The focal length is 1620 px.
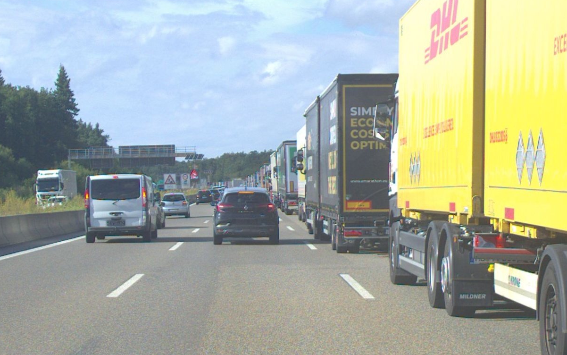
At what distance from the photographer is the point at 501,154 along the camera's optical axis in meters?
16.5

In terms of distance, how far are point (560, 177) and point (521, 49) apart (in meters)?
2.21

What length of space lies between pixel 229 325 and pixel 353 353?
316 centimetres

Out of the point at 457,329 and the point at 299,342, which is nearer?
the point at 299,342

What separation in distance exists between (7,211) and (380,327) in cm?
2962

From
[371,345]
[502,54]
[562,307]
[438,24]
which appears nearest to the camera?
[562,307]

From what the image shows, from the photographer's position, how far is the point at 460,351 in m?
15.1

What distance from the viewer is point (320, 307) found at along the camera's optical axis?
66.6 ft

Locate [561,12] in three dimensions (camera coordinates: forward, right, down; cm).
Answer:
(1262, 216, -127)

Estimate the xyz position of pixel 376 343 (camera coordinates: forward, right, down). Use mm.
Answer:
(15799, 911, 1611)

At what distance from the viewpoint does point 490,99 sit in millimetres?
16592

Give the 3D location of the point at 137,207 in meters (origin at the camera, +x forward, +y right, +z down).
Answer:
(45.73, -4.14, 0.85)

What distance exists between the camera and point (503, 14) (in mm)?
16632

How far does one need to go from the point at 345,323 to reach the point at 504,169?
11.1 ft

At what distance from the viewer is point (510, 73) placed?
15156 mm

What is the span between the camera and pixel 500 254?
16996 mm

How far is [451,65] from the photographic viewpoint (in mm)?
19993

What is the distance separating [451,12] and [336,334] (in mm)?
5164

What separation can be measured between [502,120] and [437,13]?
5.17 meters

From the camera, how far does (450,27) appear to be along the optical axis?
65.7ft

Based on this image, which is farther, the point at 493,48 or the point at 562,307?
the point at 493,48

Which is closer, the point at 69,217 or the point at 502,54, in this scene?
the point at 502,54

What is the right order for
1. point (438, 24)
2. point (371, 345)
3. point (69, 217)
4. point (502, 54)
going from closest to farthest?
point (371, 345) < point (502, 54) < point (438, 24) < point (69, 217)
